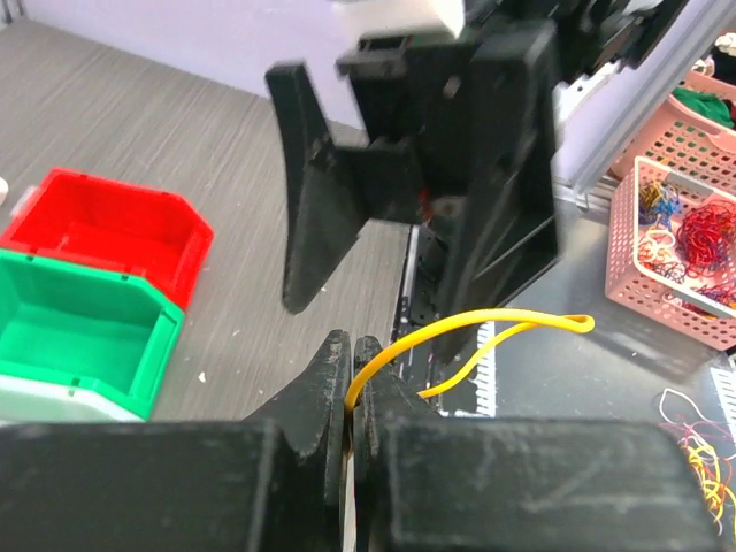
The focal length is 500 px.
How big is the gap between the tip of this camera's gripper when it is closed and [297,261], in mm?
99

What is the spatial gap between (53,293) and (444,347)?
0.457m

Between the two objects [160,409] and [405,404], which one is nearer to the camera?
[405,404]

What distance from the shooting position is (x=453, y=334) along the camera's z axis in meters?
0.188

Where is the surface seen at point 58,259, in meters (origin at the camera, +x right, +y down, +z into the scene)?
(-0.296, -0.016, 0.464)

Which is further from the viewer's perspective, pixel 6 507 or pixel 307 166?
pixel 307 166

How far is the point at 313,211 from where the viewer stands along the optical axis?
24.4cm

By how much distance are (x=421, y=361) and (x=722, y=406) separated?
432 millimetres

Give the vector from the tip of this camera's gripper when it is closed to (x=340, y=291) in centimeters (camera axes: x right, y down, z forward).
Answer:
(-2.9, 0.1, 48.2)

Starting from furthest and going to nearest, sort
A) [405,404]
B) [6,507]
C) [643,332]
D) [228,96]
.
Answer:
[228,96] > [643,332] > [405,404] > [6,507]

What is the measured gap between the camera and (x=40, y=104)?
2.261ft

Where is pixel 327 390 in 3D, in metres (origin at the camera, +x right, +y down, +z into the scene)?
(-0.008, 0.022, 0.094)

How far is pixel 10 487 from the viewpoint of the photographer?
0.102 ft

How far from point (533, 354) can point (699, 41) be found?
49.7 centimetres

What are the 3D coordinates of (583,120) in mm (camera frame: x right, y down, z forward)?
(354, -256, 822)

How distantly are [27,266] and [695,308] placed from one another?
0.820 meters

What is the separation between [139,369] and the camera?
17.93 inches

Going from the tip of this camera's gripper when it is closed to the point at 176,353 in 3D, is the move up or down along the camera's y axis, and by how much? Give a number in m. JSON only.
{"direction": "down", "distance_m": 0.064}

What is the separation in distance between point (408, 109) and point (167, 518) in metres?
0.224

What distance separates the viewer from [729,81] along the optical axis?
112.5 centimetres

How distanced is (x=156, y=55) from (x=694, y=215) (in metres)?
0.943

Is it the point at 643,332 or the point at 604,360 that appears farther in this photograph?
the point at 643,332

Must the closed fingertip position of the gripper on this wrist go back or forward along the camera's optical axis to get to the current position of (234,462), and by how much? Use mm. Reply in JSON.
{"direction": "back", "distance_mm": 116}

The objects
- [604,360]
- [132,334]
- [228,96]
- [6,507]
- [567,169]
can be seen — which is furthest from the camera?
[567,169]

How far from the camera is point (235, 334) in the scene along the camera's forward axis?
55.4 cm

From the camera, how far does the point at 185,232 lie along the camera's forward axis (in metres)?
0.582

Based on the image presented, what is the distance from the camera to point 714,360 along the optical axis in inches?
28.77
